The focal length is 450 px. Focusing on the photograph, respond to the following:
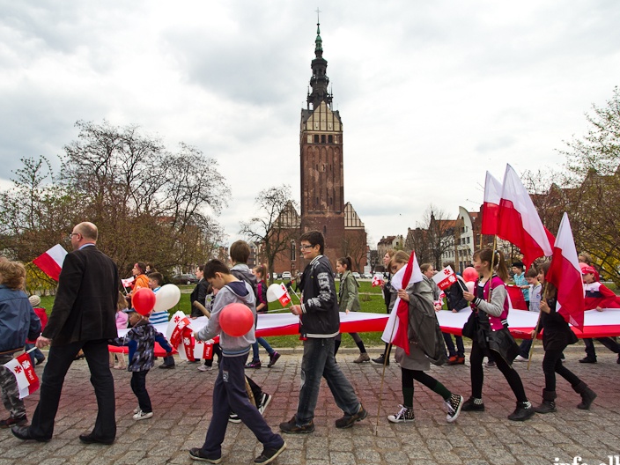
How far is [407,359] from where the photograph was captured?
4834 mm

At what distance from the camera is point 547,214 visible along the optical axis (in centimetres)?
2268

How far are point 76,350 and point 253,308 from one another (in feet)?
5.93

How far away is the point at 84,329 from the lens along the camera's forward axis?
418cm

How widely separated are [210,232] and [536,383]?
3500 centimetres

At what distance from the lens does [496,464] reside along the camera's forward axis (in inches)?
150

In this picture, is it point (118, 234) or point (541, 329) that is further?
point (118, 234)

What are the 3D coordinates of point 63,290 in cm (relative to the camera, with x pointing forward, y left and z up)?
(411, 232, -54)

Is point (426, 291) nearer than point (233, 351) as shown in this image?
No

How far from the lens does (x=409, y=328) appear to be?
480cm

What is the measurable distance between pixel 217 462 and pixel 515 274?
1195 centimetres

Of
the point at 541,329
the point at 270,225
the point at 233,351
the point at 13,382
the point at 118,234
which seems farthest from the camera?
the point at 270,225

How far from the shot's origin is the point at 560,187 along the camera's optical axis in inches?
844

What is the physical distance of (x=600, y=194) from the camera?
14900 mm

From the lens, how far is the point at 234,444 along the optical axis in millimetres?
4274

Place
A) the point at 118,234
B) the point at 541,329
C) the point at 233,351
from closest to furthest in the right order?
the point at 233,351, the point at 541,329, the point at 118,234

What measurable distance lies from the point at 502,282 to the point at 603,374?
348cm

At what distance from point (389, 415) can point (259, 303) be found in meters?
3.91

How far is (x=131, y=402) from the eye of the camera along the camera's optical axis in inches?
228

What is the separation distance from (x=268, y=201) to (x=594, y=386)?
42404 mm

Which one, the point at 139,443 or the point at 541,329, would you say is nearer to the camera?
the point at 139,443

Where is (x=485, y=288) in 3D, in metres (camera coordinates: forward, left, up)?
(5.26, -2.05, -0.66)

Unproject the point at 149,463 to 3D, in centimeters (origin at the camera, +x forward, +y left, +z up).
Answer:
(380, 140, -202)
